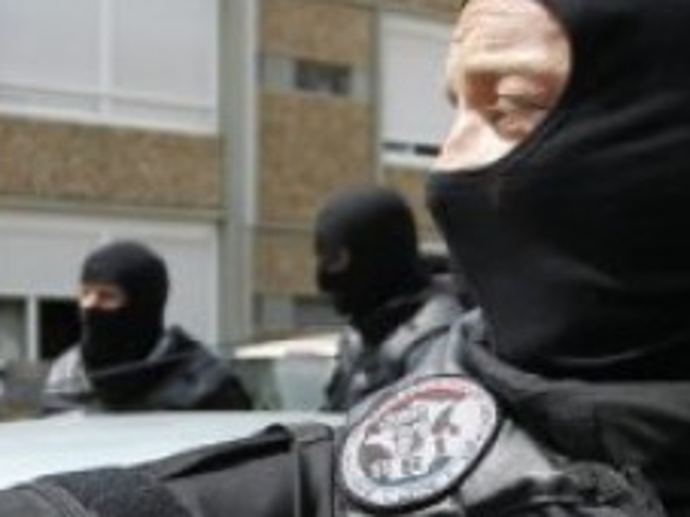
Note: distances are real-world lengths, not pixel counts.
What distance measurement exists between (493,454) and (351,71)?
20.0m

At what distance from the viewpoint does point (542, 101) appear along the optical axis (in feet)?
4.46

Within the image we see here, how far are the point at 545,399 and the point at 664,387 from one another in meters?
0.08

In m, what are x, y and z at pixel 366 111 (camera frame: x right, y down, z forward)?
(0.22, -1.71, 21.24)

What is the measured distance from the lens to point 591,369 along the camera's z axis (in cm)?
137

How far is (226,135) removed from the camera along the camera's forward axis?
63.2 ft

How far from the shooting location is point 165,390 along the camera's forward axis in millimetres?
5040

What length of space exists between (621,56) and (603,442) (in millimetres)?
276

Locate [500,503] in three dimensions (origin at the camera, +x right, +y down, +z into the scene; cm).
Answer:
(11, 18, 130)

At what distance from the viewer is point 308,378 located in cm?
662

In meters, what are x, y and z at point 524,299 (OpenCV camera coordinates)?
(0.13, 0.03, 1.39)

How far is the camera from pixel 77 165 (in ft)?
57.9

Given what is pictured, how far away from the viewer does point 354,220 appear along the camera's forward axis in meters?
4.97

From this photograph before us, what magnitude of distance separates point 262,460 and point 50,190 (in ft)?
53.1

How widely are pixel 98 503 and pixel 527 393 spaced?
0.33 metres

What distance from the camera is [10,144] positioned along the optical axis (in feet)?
55.7

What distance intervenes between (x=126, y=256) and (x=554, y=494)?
4015mm

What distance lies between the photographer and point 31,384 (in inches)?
373
